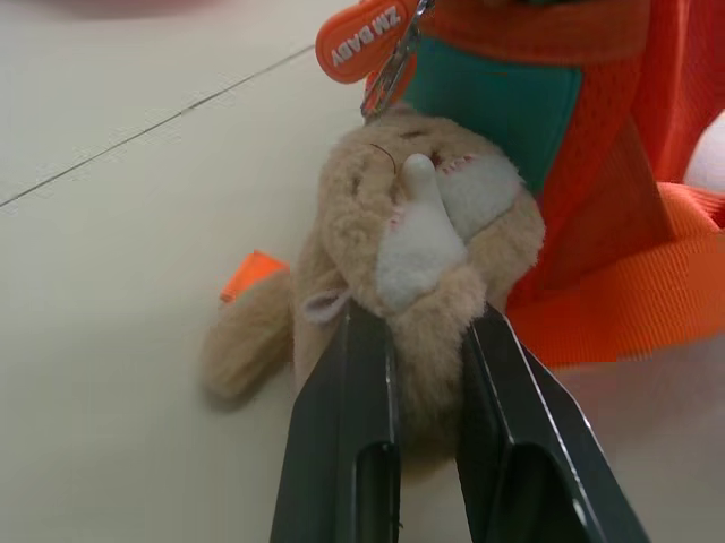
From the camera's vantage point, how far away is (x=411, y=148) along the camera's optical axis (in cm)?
9.8

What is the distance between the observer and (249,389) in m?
0.129

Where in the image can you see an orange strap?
(636,304)

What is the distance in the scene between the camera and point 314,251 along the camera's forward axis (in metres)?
0.096

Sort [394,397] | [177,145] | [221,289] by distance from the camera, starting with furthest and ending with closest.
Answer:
[177,145] → [221,289] → [394,397]

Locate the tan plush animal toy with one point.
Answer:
[420,244]

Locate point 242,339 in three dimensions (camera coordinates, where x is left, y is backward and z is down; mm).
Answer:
(36, -133, 20)

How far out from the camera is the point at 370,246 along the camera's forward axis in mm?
83

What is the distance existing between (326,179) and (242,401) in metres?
0.069

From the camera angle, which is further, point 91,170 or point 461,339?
point 91,170

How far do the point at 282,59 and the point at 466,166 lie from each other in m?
0.236

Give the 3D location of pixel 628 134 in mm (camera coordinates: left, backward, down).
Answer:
(-60, -99, -31)

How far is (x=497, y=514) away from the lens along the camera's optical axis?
63mm

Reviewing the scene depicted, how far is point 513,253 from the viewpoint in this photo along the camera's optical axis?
8.9 centimetres

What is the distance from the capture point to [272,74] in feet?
0.890

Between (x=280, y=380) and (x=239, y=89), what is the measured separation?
19.1 centimetres

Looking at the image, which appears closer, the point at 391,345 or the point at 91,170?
the point at 391,345

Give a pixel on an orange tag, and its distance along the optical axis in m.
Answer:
[365,37], 0.137 m

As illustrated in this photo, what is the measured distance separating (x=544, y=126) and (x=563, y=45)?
17mm

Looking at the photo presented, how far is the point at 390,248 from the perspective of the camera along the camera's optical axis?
0.269 feet
